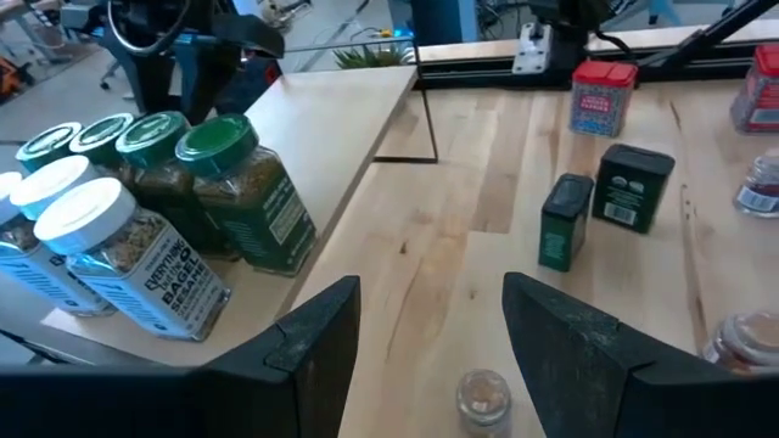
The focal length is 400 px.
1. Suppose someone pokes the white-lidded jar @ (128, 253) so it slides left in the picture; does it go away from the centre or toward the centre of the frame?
Away from the centre
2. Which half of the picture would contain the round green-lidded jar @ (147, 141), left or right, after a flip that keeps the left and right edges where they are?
Left
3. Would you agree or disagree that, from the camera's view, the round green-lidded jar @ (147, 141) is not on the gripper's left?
Disagree
